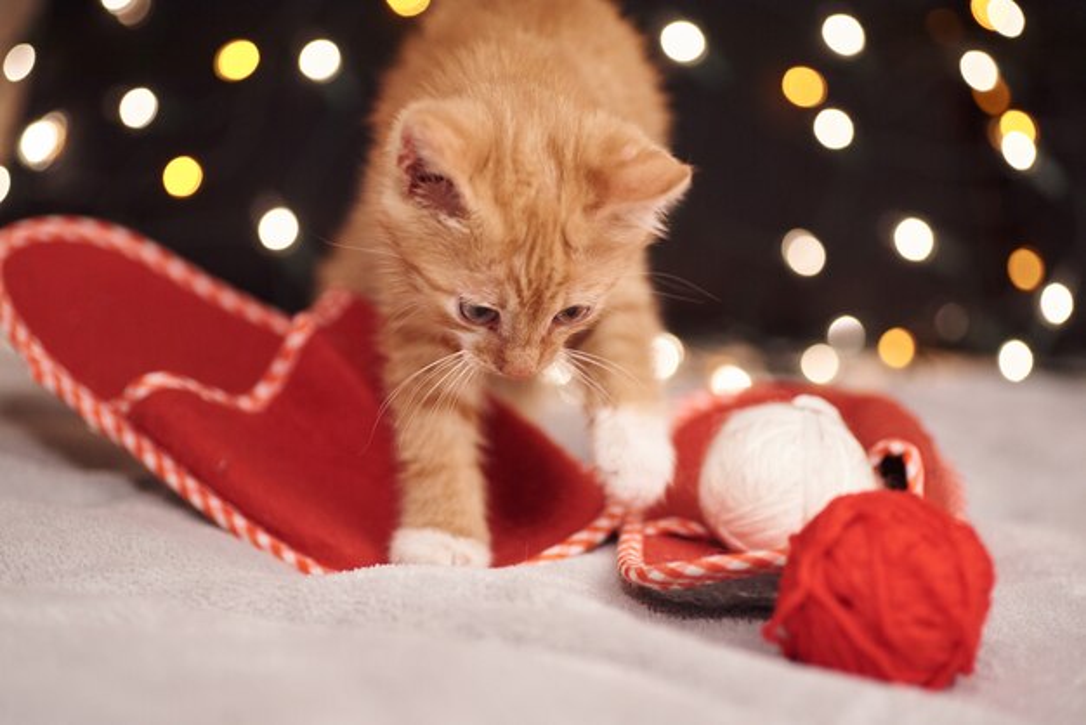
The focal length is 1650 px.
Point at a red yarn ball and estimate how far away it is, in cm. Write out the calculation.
Pixel: (883, 590)
Opposite edges: (779, 587), (989, 594)
Apparent size = √((989 - 779)² + (594 - 587)²) = 210 px
Real size ≈ 5.7 cm
Distance = focal length × real size / apparent size = 1650 × 5.7 / 210 = 44.8 cm
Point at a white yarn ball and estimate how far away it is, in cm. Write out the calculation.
Pixel: (778, 470)
Opposite edges: (703, 515), (847, 429)
Apparent size = √((847 - 703)² + (515 - 429)²) = 168 px
Real size ≈ 5.4 cm
Distance = focal length × real size / apparent size = 1650 × 5.4 / 168 = 53.0 cm
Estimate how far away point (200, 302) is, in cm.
65.6
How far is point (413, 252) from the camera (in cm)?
54.6
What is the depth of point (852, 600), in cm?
44.9
